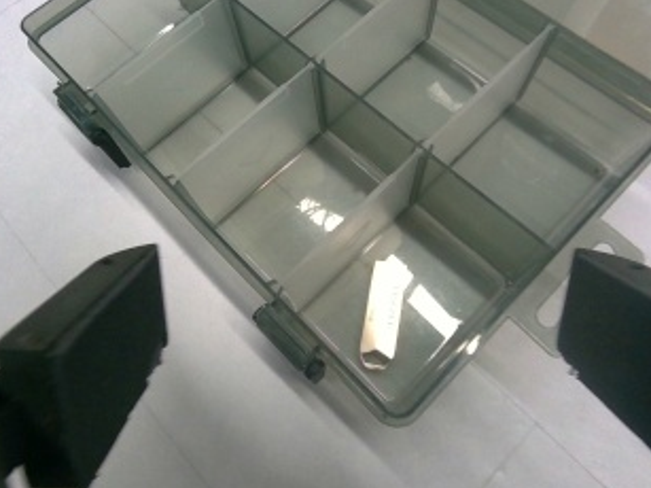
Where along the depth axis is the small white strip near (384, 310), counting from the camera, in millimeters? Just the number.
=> 159
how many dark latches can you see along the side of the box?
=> there are two latches visible.
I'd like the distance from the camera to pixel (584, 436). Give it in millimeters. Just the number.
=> 149
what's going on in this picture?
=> a see-through grey-green divided box sits on a pale tiled surface between two dark gripper fingers, with a small whitish piece in one of its compartments.
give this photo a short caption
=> clear compartment organizer, nearly empty
